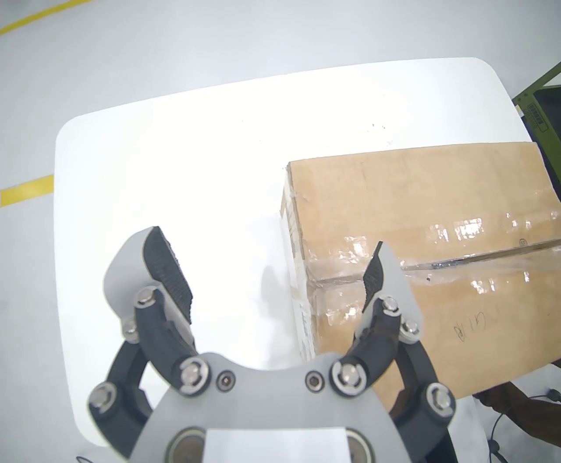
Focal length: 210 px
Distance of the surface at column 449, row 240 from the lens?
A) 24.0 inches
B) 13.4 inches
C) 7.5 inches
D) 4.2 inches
C) 7.5 inches
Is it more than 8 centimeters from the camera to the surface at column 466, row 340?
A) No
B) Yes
B) Yes
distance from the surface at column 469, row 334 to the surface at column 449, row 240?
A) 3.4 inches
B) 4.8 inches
A) 3.4 inches
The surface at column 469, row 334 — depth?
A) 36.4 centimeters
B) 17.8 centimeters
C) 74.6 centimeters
B) 17.8 centimeters
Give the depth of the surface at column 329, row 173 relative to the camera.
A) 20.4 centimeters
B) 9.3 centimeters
A) 20.4 centimeters
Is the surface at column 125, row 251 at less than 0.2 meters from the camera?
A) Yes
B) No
A) Yes
